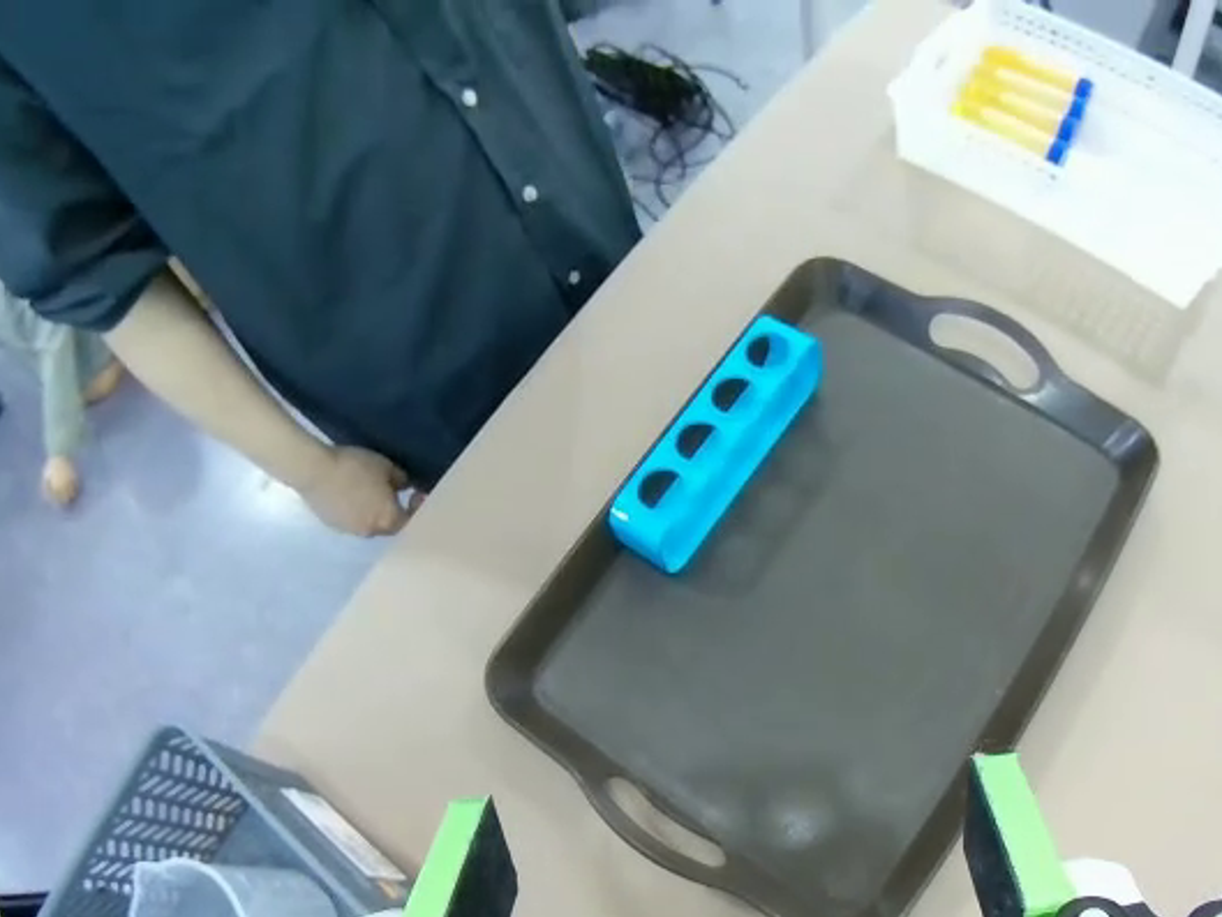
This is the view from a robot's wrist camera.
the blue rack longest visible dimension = 173 mm
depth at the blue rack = 491 mm
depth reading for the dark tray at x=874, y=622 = 503 mm
